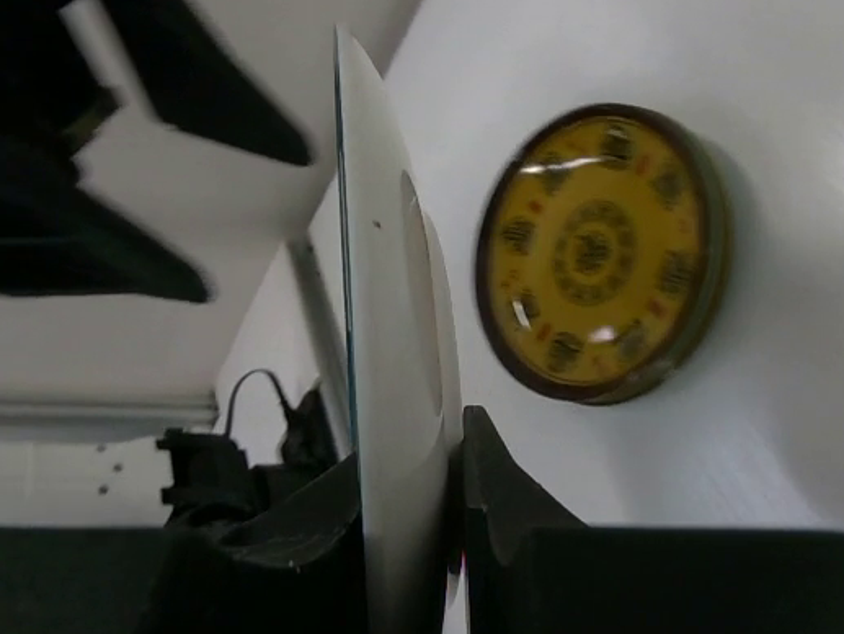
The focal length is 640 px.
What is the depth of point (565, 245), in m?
0.348
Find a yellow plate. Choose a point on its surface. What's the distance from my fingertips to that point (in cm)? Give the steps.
Where the fingertips would meet: pixel (439, 416), depth ≈ 14.9 cm
Yellow plate: pixel (604, 249), depth ≈ 32.7 cm
Forward = object depth - fingertip depth = 32.7 - 14.9 = 17.8 cm
Right of the fingertips ≈ 7.7 cm
Down from the fingertips ≈ -6.2 cm
Total distance = √(forward² + right² + down²) = √(17.8² + 7.7² + (-6.2)²) = 20.4 cm
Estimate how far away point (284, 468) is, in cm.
57.1
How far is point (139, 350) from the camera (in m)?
0.787
